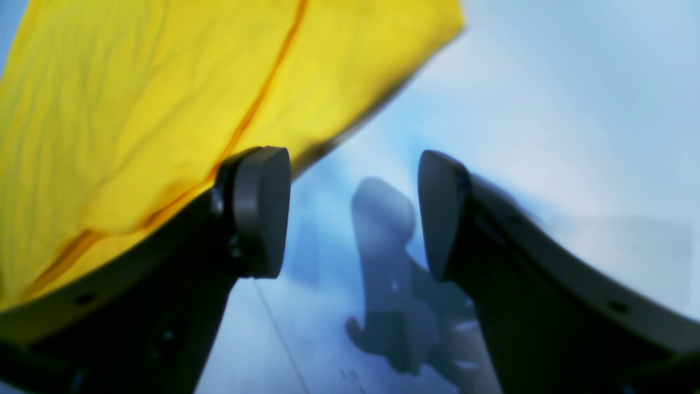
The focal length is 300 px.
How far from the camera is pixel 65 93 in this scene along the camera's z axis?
28.6 centimetres

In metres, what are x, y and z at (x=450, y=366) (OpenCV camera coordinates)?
(0.046, 0.078, 0.137)

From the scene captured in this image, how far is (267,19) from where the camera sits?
0.176 m

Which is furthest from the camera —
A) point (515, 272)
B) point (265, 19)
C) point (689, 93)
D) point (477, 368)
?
point (265, 19)

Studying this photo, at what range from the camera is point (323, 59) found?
0.523 ft

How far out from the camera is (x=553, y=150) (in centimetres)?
11.6

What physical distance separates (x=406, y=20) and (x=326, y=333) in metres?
0.164

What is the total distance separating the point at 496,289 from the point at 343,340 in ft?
0.361

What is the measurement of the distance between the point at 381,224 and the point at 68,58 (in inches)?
13.73

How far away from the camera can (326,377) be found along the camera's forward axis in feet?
0.550

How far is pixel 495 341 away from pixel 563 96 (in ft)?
0.315

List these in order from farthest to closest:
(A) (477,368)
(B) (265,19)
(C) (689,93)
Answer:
(B) (265,19), (A) (477,368), (C) (689,93)

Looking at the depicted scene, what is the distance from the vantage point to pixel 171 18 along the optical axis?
0.213m

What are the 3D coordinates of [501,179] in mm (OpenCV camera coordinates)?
(63, -7, 125)

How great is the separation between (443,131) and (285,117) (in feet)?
0.289

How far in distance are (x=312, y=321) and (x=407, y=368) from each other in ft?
0.184

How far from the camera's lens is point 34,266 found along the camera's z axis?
13.03 inches

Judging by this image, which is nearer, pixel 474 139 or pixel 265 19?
pixel 474 139

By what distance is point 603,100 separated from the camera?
10.9cm

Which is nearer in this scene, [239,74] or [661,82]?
[661,82]

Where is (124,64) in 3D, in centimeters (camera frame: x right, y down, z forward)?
(-18.4, -10.8, 24.1)

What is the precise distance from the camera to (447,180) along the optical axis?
3.51 inches
